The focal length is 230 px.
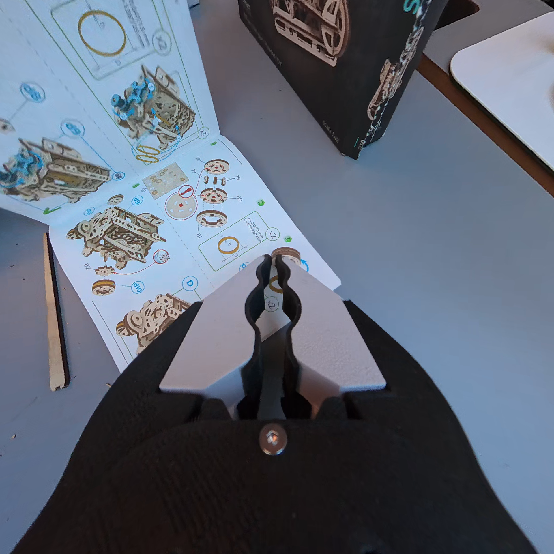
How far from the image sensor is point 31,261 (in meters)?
0.156

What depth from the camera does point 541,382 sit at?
136 millimetres

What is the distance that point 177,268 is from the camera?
15.4 cm

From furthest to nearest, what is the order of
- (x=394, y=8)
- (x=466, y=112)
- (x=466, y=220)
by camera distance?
(x=466, y=112)
(x=466, y=220)
(x=394, y=8)

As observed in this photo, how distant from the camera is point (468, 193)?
0.570ft

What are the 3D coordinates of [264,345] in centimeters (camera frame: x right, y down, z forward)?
(-0.7, 4.2, 14.2)

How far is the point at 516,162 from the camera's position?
0.182 meters

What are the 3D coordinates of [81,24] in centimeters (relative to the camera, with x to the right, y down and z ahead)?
(-7.9, -10.2, 9.4)

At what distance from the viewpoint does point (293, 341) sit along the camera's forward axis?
0.078 metres

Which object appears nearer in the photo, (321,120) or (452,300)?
(452,300)

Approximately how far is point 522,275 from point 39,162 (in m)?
0.301

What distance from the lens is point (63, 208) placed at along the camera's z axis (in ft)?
0.516

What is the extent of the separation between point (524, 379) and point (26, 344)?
29.8 centimetres

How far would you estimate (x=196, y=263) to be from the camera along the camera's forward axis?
0.156 m

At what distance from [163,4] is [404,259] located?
0.611 ft

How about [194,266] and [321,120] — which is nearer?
[194,266]

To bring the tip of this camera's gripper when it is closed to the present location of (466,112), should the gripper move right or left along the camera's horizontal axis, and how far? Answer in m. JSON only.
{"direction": "right", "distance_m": 0.162}

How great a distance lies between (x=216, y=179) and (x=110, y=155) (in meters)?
0.066

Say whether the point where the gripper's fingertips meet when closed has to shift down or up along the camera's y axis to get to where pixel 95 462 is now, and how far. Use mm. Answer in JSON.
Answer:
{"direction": "down", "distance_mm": 53}

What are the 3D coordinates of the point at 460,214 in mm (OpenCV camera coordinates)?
(133, -46, 169)

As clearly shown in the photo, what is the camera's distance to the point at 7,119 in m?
0.104

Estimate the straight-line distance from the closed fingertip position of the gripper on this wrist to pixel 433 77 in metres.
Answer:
0.226

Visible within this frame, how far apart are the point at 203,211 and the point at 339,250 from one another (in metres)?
0.100

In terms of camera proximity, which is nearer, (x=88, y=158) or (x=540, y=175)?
(x=88, y=158)

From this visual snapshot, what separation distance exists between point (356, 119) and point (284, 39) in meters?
0.095

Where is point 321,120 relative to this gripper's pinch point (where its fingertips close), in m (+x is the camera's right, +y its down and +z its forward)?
(0.037, -0.111, 0.032)

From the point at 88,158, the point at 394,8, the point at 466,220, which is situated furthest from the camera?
the point at 466,220
